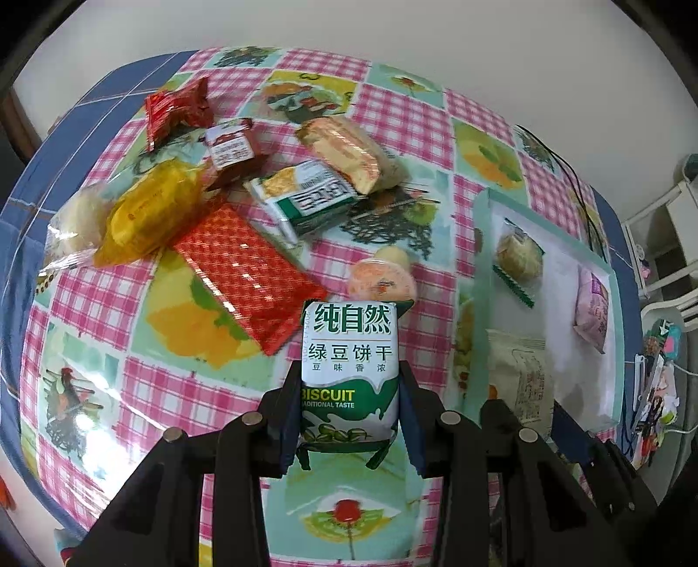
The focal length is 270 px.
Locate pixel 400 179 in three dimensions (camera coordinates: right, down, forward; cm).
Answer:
(4.7, -10.8, 22.0)

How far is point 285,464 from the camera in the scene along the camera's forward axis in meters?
0.069

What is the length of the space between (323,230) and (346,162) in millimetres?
61

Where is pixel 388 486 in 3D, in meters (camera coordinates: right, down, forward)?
(0.029, 0.133, 0.156)

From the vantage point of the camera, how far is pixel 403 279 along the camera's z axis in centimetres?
16.1

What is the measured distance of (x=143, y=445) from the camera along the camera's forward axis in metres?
0.129

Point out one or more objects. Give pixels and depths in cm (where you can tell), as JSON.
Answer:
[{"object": "black cable", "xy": [572, 174]}, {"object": "red flat packet", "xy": [248, 271], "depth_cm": 17.2}, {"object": "tray", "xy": [562, 331], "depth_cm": 22.7}]

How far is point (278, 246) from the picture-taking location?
192 mm

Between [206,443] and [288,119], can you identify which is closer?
[206,443]

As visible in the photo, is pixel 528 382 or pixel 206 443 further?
pixel 528 382

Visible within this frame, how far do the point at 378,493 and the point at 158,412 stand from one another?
0.542ft

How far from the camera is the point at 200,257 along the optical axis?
16.6 centimetres

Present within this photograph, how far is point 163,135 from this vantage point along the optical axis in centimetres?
18.7

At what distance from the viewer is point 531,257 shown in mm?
215

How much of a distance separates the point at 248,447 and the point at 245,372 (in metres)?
0.106

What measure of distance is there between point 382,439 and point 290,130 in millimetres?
268

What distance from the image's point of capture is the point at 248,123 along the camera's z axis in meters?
0.191

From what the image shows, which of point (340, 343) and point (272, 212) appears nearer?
point (340, 343)
